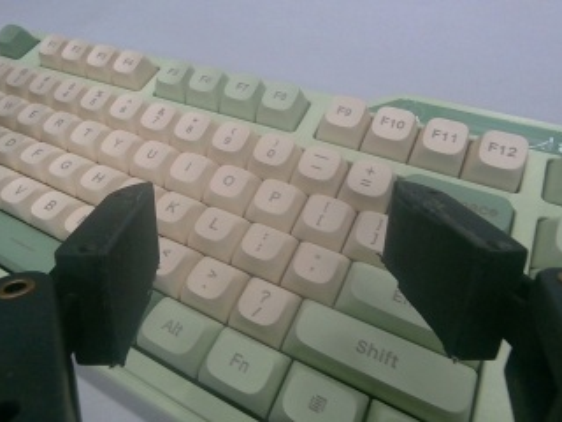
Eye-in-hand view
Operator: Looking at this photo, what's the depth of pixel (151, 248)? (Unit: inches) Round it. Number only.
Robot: 3
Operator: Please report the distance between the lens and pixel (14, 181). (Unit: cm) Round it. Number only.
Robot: 15
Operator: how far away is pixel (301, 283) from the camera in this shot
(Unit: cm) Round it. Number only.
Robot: 12
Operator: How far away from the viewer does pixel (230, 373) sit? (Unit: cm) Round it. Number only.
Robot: 10
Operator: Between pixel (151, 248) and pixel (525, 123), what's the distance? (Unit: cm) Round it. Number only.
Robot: 15
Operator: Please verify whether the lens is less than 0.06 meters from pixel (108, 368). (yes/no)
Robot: No.
